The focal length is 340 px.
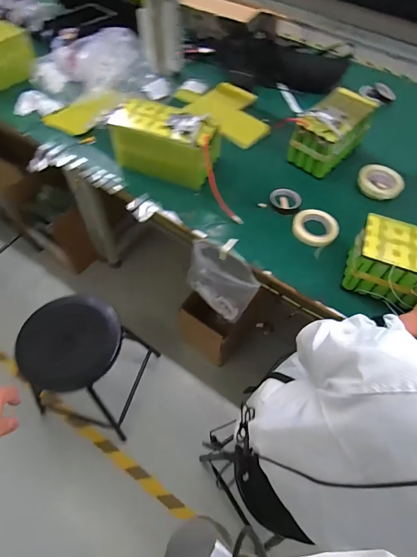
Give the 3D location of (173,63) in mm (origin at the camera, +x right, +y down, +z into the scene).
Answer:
(-131, -812, 1287)

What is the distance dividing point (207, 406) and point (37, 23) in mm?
1704

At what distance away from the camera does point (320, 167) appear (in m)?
0.999

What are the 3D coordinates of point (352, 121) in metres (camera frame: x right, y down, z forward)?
(0.416, -0.453, 0.964)

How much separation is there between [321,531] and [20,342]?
0.894m

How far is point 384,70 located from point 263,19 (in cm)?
51.3

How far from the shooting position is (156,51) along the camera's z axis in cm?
126.0

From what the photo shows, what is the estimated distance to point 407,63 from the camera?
1.168m

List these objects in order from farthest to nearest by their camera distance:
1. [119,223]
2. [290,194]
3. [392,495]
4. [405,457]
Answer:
1. [119,223]
2. [290,194]
3. [392,495]
4. [405,457]

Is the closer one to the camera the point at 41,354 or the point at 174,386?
the point at 41,354

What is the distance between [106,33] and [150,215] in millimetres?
697

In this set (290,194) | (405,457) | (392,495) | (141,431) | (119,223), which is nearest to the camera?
(405,457)

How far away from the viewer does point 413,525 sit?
547 mm

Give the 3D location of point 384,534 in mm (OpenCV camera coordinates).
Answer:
(299, 434, 573)

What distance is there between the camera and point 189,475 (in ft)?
3.995

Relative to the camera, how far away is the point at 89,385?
1.014 meters

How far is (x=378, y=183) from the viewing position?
0.981 metres

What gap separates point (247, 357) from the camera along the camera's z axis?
1.271 metres

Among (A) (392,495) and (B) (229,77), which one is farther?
(B) (229,77)

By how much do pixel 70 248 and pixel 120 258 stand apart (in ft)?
0.728

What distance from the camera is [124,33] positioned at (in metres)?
1.141

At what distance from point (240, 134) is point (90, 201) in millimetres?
643

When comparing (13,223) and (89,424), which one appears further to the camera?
(13,223)
